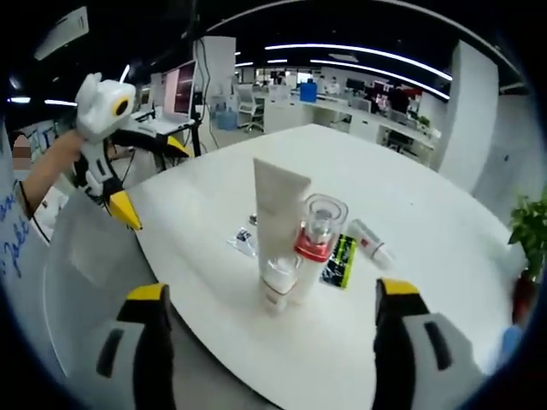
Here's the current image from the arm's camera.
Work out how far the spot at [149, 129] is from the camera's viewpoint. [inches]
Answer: 8.6 inches
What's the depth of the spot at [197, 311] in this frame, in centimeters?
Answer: 20.9 centimeters
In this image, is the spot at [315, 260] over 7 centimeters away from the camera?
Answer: yep
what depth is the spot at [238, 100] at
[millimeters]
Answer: 3191 millimeters
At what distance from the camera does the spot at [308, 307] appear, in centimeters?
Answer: 22.6 centimeters
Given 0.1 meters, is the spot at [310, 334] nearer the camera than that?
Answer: nope
